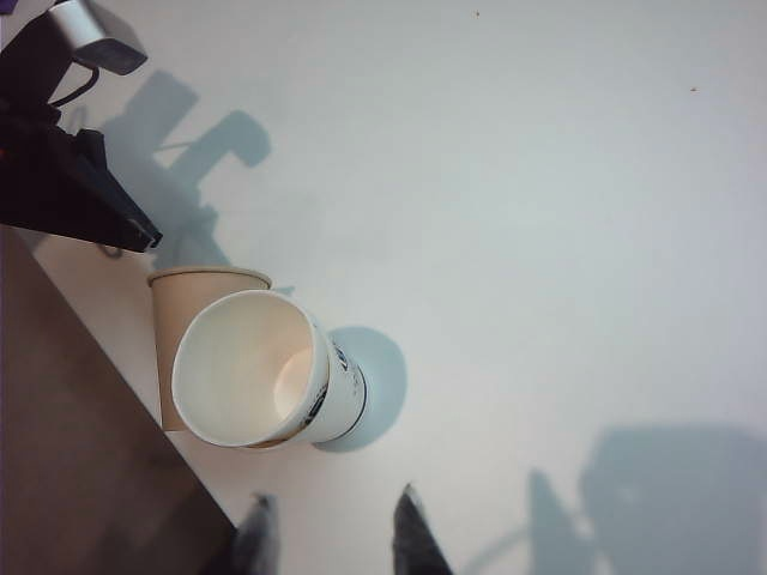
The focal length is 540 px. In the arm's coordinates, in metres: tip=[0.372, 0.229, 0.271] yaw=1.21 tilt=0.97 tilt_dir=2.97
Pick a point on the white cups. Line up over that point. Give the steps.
White cups: pixel (259, 365)
Going straight down, the gripper lands at: (488, 509)
Offset right in the image ≈ -0.132 m
Offset up in the image ≈ 0.078 m
Image right, in the arm's axes = (cos(yaw), sin(yaw)) = (cos(1.21), sin(1.21)) = (0.353, 0.936)
Image up, in the arm's axes = (-sin(yaw), cos(yaw)) = (-0.936, 0.353)
Move = offset right · image right + offset up · image up = -0.132 · (0.353, 0.936) + 0.078 · (-0.936, 0.353) = (-0.120, -0.096) m
New position = tip + move = (0.372, 0.229) + (-0.120, -0.096) = (0.252, 0.133) m
Distance to move = √((-0.120)² + (-0.096)²) = 0.154 m
Lined up to begin with (within 0.02 m)? 0.154 ≥ 0.02, so no
